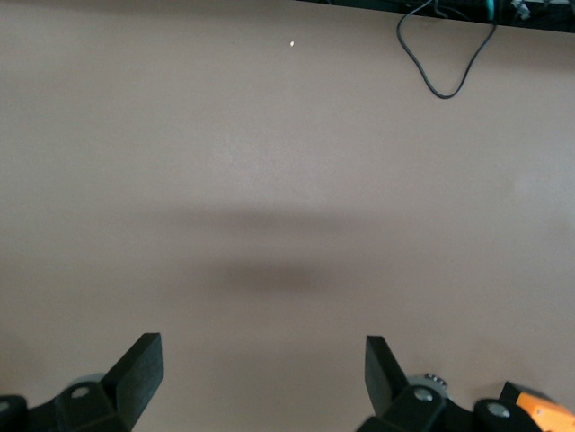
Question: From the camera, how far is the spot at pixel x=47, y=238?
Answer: From where the picture was taken, the spot at pixel x=47, y=238 is about 489 millimeters away.

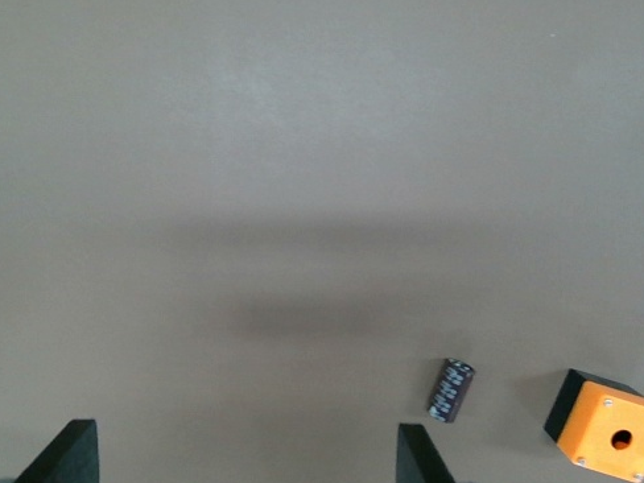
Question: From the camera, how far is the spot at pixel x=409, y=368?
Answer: From where the picture was taken, the spot at pixel x=409, y=368 is about 554 millimeters away.

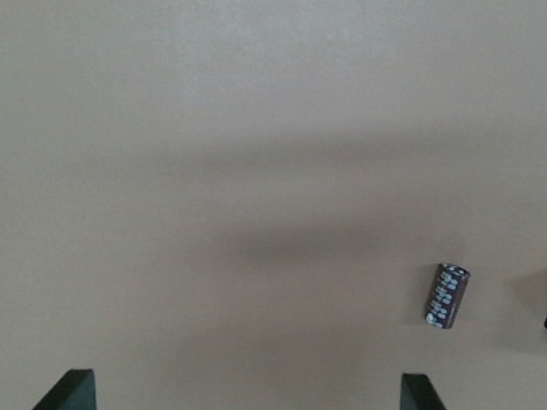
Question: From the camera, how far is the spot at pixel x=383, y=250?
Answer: From where the picture was taken, the spot at pixel x=383, y=250 is about 536 millimeters away.

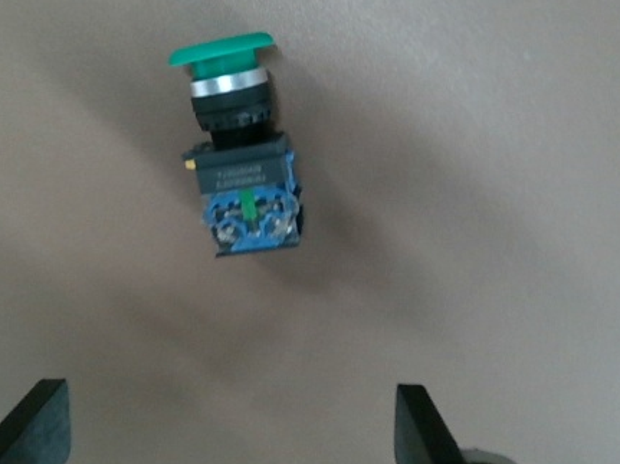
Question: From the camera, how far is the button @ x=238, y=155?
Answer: From where the picture was taken, the button @ x=238, y=155 is about 195 millimeters away.

